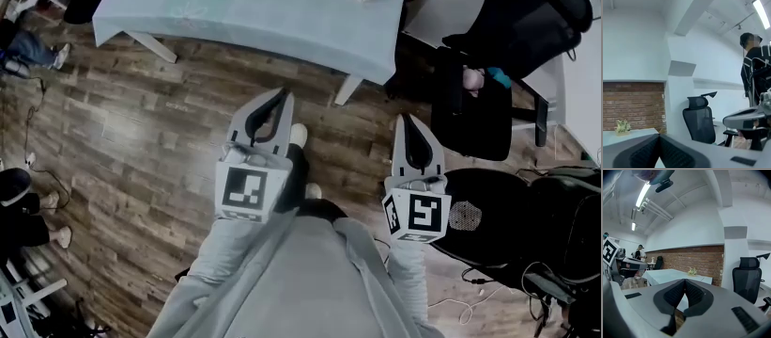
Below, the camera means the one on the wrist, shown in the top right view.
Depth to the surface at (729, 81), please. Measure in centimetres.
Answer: 209.3 centimetres
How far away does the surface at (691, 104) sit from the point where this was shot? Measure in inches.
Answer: 38.3 inches
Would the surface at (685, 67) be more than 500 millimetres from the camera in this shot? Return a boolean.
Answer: True
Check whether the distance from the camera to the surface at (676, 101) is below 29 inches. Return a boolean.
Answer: False
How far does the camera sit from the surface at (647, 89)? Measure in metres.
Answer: 1.044 metres
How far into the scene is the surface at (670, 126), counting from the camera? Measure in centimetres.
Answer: 97.3 centimetres
